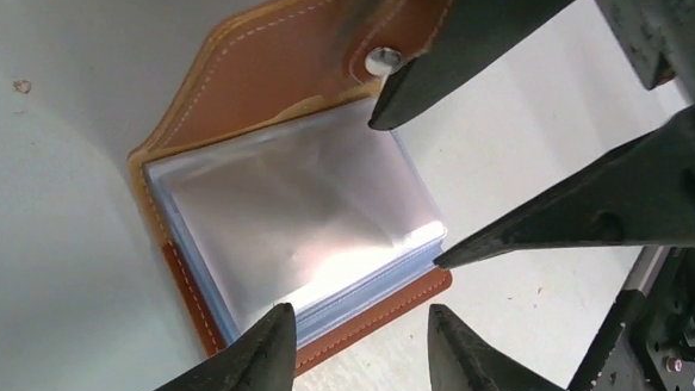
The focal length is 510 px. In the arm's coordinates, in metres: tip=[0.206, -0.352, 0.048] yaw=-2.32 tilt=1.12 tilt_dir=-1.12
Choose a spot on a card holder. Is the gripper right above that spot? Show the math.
Card holder: pixel (273, 98)
Spot straight below the gripper: (292, 315)
Offset right in the picture ≈ -0.027 m
Offset up in the picture ≈ 0.061 m
Picture right, in the arm's axes = (cos(yaw), sin(yaw)) = (cos(-2.32), sin(-2.32)) = (-0.681, -0.732)
Picture up, in the arm's axes = (-sin(yaw), cos(yaw)) = (0.732, -0.681)
Move = offset right · picture right + offset up · picture up = -0.027 · (-0.681, -0.732) + 0.061 · (0.732, -0.681) = (0.063, -0.022) m
Goal = tip + move = (0.206, -0.352) + (0.063, -0.022) = (0.269, -0.374) m
Length of the move = √(0.063² + (-0.022)²) = 0.067 m
Lined up (within 0.02 m)? 0.067 ≥ 0.02, so no
